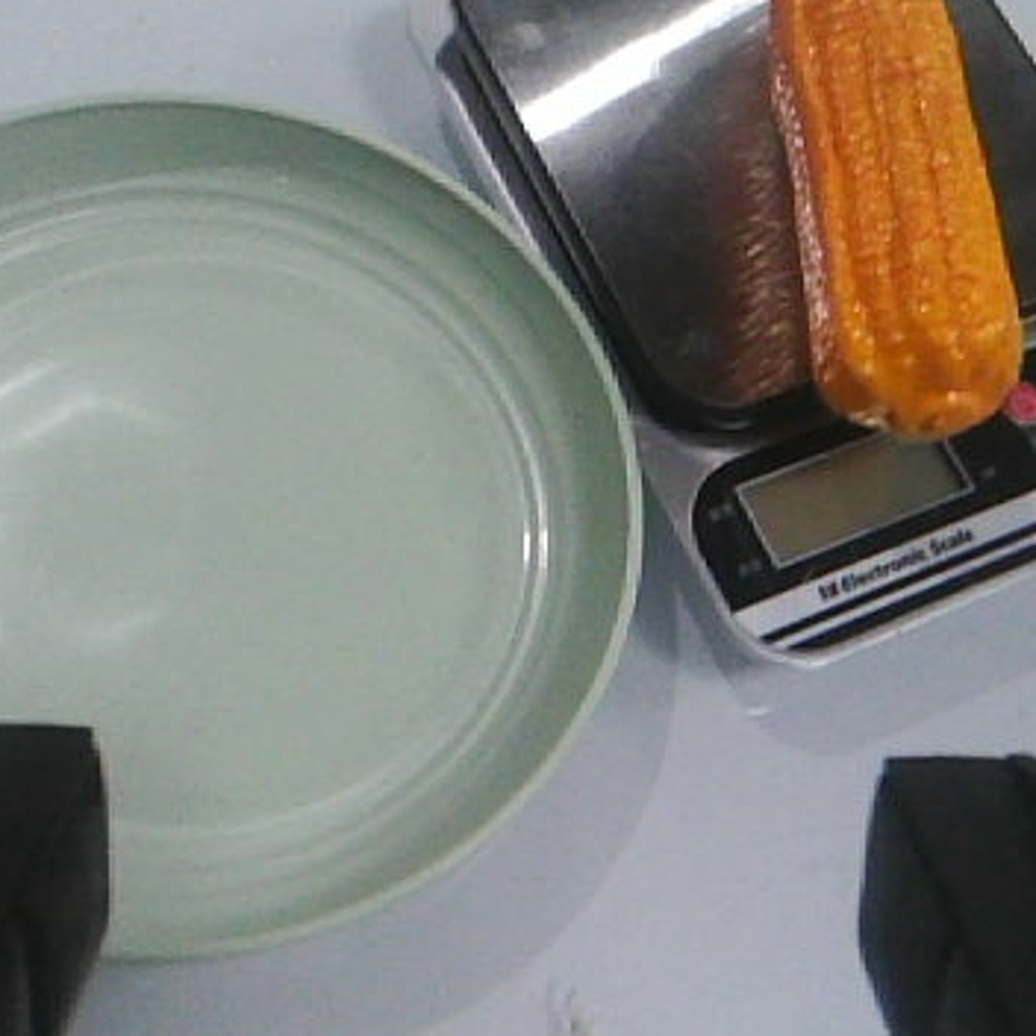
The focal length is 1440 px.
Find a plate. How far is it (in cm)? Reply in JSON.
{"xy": [169, 425], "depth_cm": 32.9}
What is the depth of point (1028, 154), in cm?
35.9
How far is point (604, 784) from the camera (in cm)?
32.0
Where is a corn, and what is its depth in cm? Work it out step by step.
Pixel: (916, 334)
Opposite edges: (795, 190), (984, 161)
Apparent size = sqrt((984 - 795)^2 + (190 - 161)^2) = 191 px
Real size: about 4.0 cm
Depth = focal length * real size / apparent size = 1440 * 4.0 / 191 = 30.2 cm
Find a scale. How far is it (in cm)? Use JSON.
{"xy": [595, 42], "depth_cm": 35.0}
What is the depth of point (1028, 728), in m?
0.341
